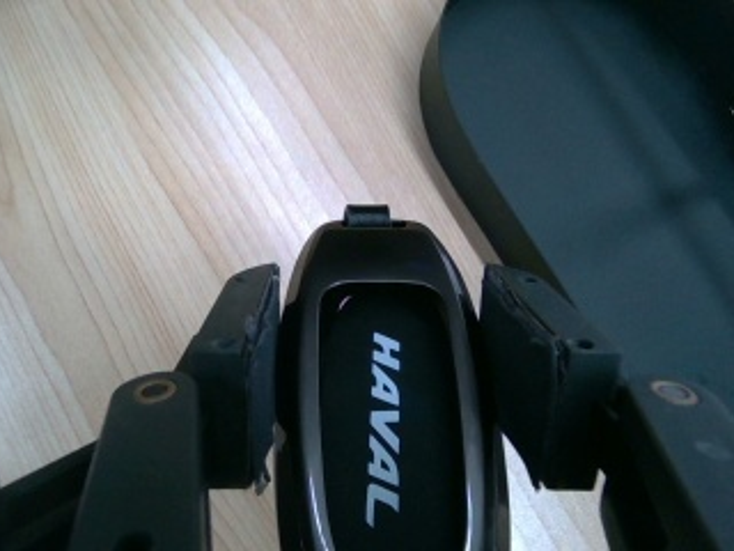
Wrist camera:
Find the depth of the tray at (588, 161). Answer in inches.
9.4 in.

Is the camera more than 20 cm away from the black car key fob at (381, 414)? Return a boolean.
False

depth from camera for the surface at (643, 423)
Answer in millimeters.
63 mm.

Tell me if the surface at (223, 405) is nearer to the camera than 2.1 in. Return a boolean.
False

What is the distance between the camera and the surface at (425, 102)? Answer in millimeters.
223 mm.

